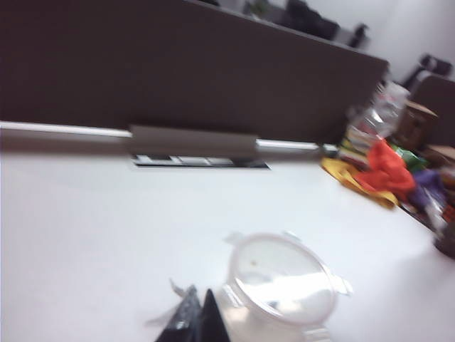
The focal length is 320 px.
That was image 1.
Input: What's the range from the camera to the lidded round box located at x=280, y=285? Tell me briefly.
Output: Looks like 454 millimetres.
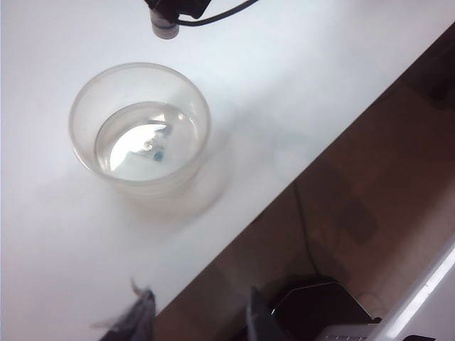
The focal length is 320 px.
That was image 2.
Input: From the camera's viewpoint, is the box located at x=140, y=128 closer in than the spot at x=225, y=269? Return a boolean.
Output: true
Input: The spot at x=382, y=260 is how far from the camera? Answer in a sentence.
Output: The depth is 1159 millimetres.
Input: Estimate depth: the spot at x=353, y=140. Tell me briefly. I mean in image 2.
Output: About 1309 millimetres.
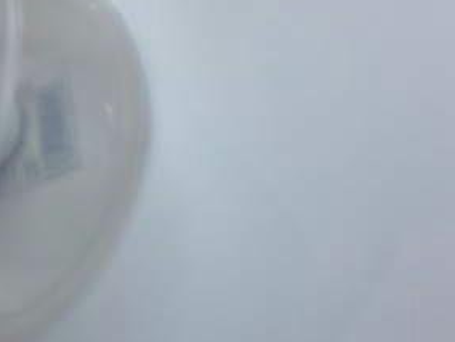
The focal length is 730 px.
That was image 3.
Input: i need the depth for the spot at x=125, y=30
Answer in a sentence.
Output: Its depth is about 239 millimetres.
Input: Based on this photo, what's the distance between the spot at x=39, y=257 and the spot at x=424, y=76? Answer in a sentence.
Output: My estimate is 131 millimetres.
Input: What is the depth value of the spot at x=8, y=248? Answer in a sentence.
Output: It's roughly 244 millimetres from the lens.
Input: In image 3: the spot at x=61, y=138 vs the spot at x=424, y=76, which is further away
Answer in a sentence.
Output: The spot at x=61, y=138 is further away.
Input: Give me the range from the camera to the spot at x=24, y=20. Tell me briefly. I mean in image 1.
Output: Looks like 576 millimetres.
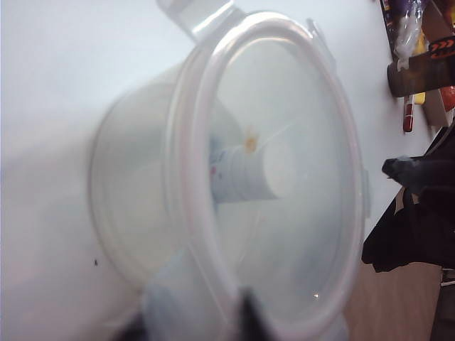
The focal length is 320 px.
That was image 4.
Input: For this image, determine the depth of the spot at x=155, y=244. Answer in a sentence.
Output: That's 186 millimetres.
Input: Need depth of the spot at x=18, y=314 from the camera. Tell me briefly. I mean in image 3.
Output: About 237 millimetres from the camera.
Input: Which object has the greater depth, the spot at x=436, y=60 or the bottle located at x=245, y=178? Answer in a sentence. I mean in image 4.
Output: The spot at x=436, y=60 lies farther out.
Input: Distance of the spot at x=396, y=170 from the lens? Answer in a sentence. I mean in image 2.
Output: It's roughly 1287 millimetres from the lens.
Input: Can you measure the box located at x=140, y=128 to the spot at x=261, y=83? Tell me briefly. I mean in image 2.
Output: Straight line: 192 millimetres.
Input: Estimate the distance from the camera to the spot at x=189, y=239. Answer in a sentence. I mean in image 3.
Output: That's 213 millimetres.
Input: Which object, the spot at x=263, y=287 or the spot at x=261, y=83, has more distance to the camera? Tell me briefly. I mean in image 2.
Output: The spot at x=263, y=287.
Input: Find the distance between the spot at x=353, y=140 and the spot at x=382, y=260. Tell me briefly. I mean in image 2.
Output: Straight line: 469 millimetres.
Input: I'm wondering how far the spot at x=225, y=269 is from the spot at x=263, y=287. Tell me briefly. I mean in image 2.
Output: Just about 138 millimetres.
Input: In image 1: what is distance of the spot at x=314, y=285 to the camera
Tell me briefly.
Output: About 468 millimetres.
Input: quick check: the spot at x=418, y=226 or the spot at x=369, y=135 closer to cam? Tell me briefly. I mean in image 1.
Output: Going with the spot at x=418, y=226.
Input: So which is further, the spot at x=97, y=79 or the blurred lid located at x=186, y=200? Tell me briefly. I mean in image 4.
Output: The spot at x=97, y=79, I'd say.
